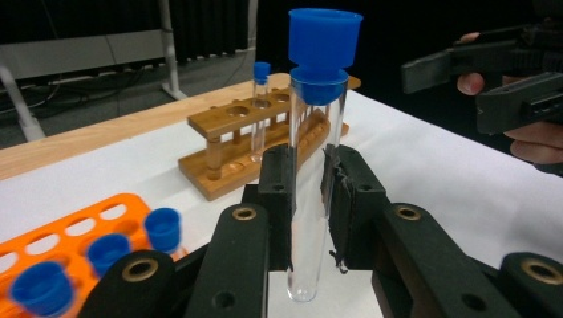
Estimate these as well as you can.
From this vantage point, how far off is the wooden rack @ (252, 142)? 32.9 cm.
Which one is more in the foreground, the point at (201, 61) or the test tube @ (314, 179)? The test tube @ (314, 179).
Let me check the distance from the wooden rack @ (252, 142) to the test tube @ (314, 179). 26.0 cm.
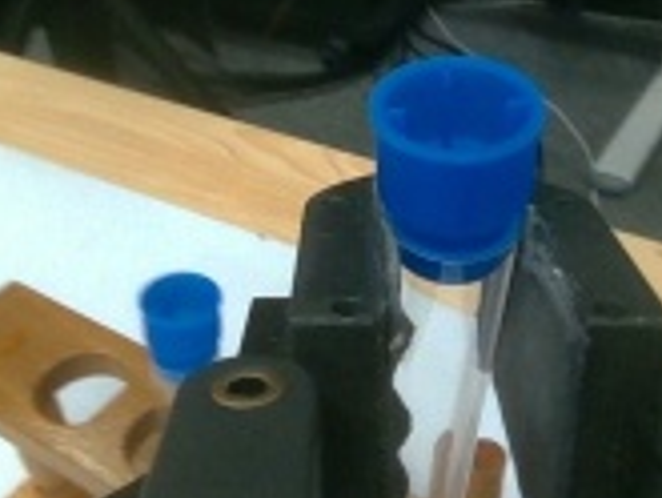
From this vantage point, how far off is the blue cap @ (459, 154)? 6.5 cm.
Let me check the distance from the point at (242, 214) to the blue cap @ (459, 154). 37.0 cm.
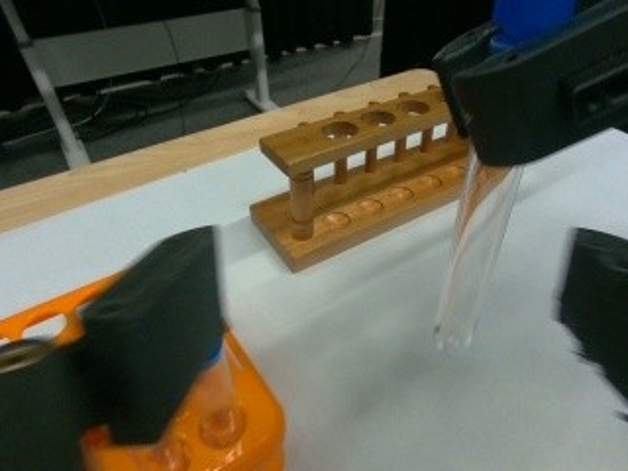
From this vantage point, how far off is the point at (572, 201)? 33.8 cm.
Let me check the distance from the tube @ (475, 256) to the point at (263, 181). 27.5 cm.
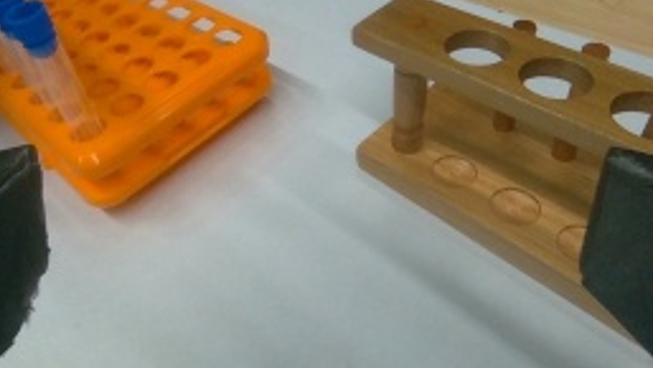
From this vantage point, how far off is the point at (311, 72)? 34.1 cm.
Let me check the distance from the wooden rack @ (595, 138) to the point at (47, 176). 26.8 cm.
